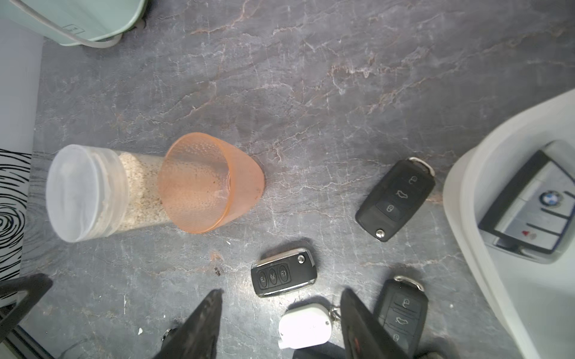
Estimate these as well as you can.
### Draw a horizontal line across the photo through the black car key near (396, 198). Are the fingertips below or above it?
below

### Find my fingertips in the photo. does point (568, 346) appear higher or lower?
lower

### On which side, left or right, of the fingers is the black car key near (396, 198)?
right

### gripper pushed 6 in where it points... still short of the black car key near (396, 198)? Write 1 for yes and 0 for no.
0

